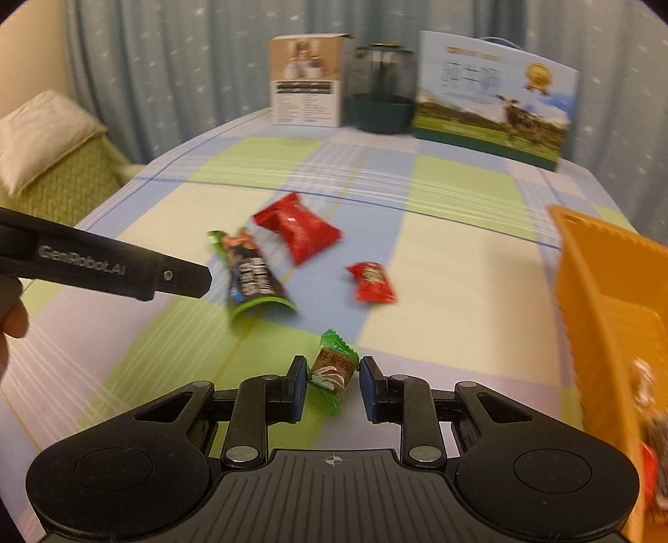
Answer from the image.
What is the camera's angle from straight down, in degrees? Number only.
48
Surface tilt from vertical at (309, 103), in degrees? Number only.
4
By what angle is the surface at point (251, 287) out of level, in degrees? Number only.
2
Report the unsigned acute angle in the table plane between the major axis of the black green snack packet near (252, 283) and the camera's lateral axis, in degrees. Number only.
59
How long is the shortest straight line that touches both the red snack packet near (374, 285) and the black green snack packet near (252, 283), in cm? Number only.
4
